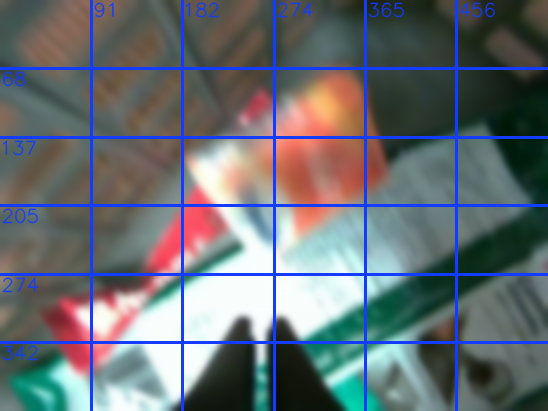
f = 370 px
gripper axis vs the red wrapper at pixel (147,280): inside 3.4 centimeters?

Nope

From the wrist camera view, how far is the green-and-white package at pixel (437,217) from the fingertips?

12.0 centimeters.

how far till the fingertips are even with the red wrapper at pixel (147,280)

Around 7.3 centimeters forward.

